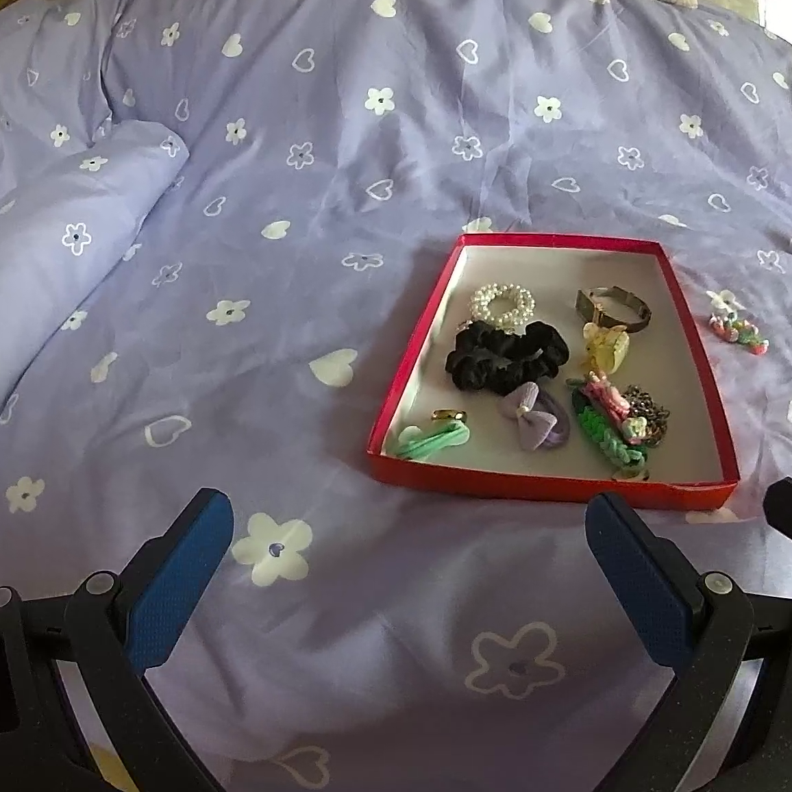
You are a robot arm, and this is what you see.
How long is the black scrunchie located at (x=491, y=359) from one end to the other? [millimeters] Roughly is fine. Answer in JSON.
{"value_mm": 86}
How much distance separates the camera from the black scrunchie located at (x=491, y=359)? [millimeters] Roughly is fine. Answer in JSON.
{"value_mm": 300}
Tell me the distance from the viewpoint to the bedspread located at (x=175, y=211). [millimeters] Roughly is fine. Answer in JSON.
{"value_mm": 538}
